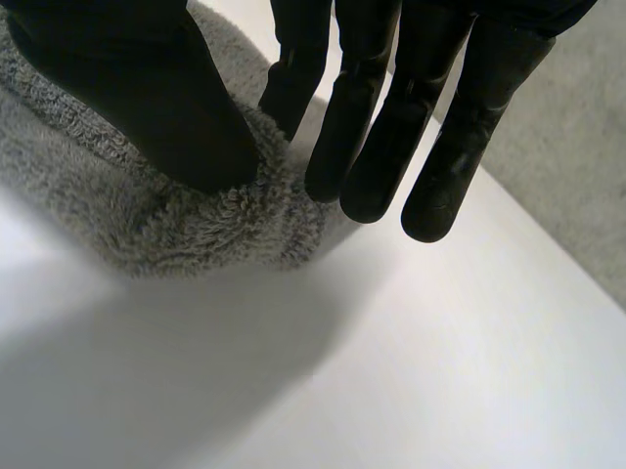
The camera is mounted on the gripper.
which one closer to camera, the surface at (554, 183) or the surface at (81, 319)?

The surface at (81, 319)

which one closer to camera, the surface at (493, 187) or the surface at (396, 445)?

The surface at (396, 445)

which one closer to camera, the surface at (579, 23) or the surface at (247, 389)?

The surface at (247, 389)

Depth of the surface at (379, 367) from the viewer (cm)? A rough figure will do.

18 centimeters

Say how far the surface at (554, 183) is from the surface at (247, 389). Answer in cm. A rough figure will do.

57 centimeters

